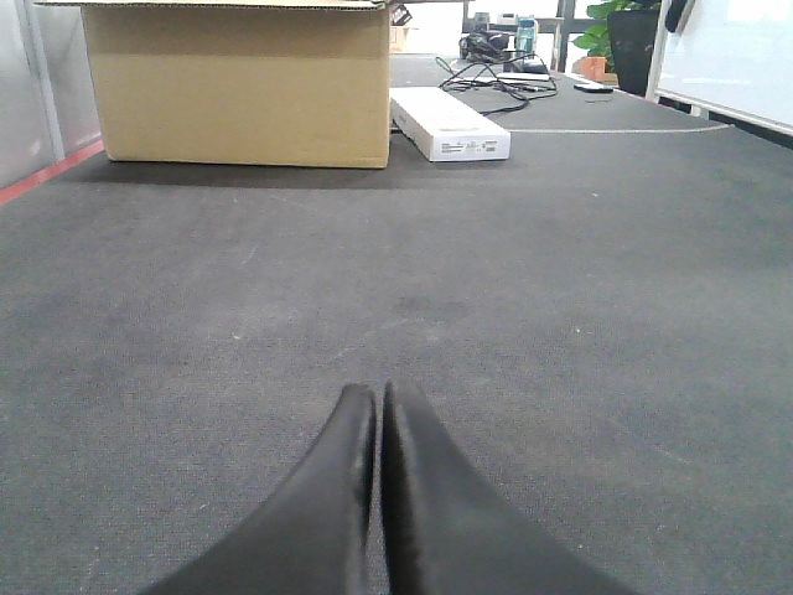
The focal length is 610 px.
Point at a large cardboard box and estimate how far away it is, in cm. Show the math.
Position in the image: (237, 81)
Opposite edges: (93, 84), (389, 84)
Span in pixels = 389 − 93 = 296 px
Real span ≈ 45.2 cm
Depth = focal length × real span ÷ span in pixels = 610 × 45.2 ÷ 296 = 93.1 cm
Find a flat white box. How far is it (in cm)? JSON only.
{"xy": [449, 124], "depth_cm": 111.0}
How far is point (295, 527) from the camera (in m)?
0.07
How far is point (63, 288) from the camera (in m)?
0.57
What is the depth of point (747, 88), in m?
1.35
